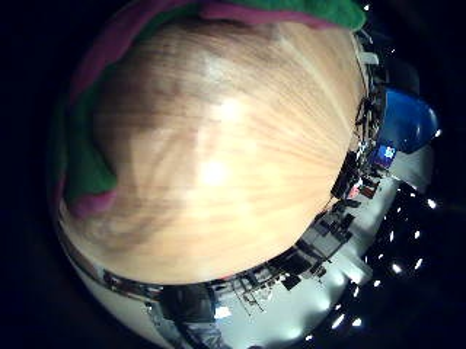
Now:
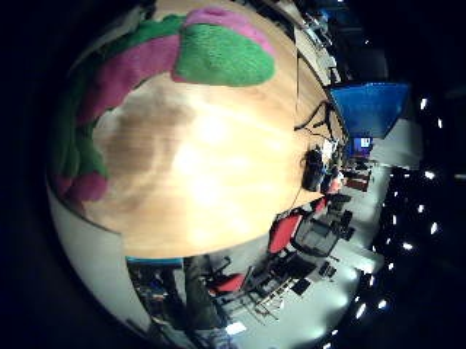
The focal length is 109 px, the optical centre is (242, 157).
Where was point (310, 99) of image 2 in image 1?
[357, 91]
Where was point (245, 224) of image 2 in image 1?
[273, 248]
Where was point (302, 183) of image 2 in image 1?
[332, 189]
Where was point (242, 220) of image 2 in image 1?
[272, 246]
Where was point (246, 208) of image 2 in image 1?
[283, 234]
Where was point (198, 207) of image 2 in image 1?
[216, 249]
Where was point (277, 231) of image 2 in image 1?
hidden
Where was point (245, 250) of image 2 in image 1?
hidden
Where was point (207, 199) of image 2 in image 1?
[233, 239]
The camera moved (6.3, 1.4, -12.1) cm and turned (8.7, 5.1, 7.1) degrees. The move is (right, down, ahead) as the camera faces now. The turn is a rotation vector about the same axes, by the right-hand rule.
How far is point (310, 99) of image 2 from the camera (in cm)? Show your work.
Match in image 1: (357, 91)
Lens distortion: too large to triangulate
Depth ~ 44.5 cm
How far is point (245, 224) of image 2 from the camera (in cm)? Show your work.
Match in image 1: (273, 248)
Lens distortion: too large to triangulate
Depth ~ 26.8 cm
